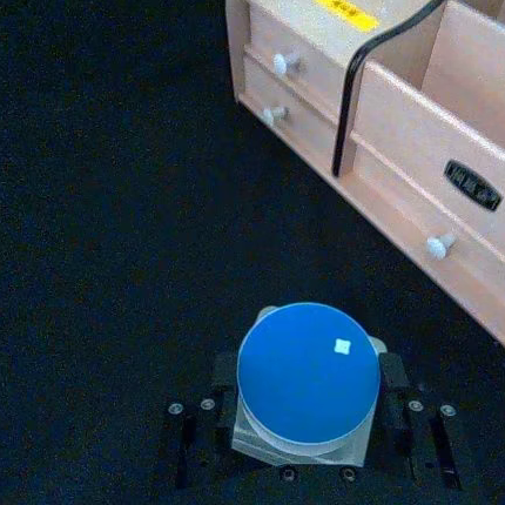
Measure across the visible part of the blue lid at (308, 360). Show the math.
Real size ≈ 4.6 cm
Opposite edges: (308, 303), (308, 443)
Size in pixels = 443 − 303 = 140 px
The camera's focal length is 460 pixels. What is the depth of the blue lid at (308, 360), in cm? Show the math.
Depth = focal length × real size ÷ size in pixels = 460 × 4.6 ÷ 140 = 15.1 cm
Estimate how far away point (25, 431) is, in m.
0.21
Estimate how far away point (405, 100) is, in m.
0.22
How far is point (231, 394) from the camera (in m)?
0.14
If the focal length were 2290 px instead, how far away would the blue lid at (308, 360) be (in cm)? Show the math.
Depth = focal length × real size ÷ size in pixels = 2290 × 4.6 ÷ 140 = 75.2 cm
